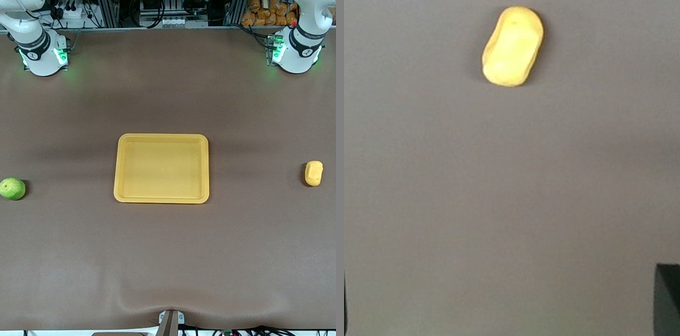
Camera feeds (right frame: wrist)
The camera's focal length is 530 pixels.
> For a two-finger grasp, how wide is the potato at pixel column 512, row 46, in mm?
Somewhere near 59 mm.
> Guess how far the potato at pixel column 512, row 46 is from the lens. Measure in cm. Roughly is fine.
Looks like 59 cm.
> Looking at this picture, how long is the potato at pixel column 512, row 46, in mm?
Roughly 95 mm.
